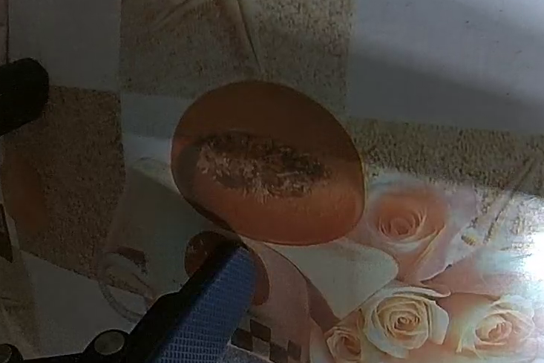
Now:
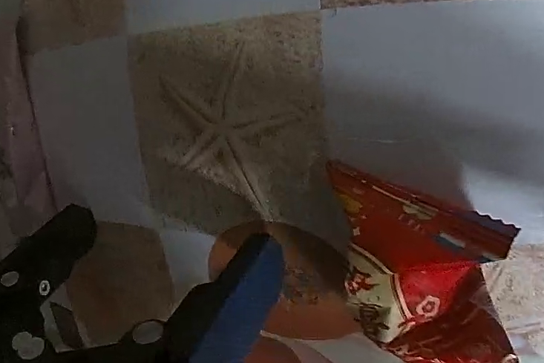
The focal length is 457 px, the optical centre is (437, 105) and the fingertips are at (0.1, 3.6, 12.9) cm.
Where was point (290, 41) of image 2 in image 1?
out of view
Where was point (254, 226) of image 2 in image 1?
[242, 88]
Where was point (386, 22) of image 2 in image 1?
out of view
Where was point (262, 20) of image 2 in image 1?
out of view
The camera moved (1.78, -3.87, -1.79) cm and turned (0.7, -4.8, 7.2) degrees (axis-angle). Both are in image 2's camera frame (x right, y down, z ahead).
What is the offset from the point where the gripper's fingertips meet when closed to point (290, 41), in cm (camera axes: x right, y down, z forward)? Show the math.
Match in image 1: out of view, so can't triangulate
Depth by eye: about 13.1 cm
Right of the camera: about -4.4 cm
Down from the camera: about -1.9 cm
Offset = (right, down, depth) - fingertips = (-4.4, -1.9, 13.1) - (0.1, 3.6, 12.9) = (-4.5, -5.5, 0.2) cm
Would the fingertips close on that exact spot? no
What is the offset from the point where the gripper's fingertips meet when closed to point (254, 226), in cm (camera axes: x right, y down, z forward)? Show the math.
Match in image 1: (242, 88)
Lens distortion: too large to triangulate
Depth by eye: about 14.3 cm
Right of the camera: about -6.2 cm
Down from the camera: about 4.1 cm
Offset = (right, down, depth) - fingertips = (-6.2, 4.1, 14.3) - (0.1, 3.6, 12.9) = (-6.3, 0.5, 1.4) cm
Would the fingertips close on that exact spot? no
